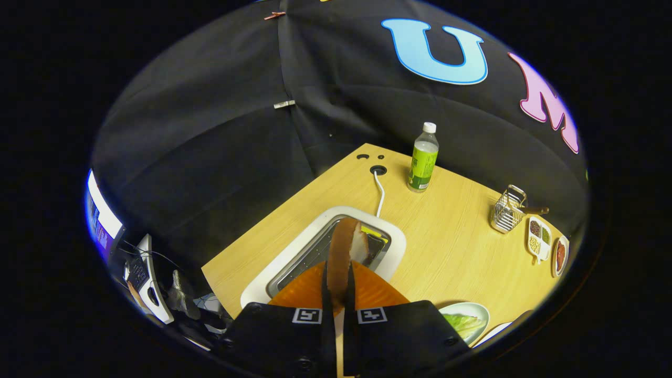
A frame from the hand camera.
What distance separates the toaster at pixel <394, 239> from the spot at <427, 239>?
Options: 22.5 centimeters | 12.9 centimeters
22.5 centimeters
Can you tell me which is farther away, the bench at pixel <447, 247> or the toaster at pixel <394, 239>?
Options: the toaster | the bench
the bench
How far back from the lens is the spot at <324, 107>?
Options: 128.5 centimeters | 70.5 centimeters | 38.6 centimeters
70.5 centimeters
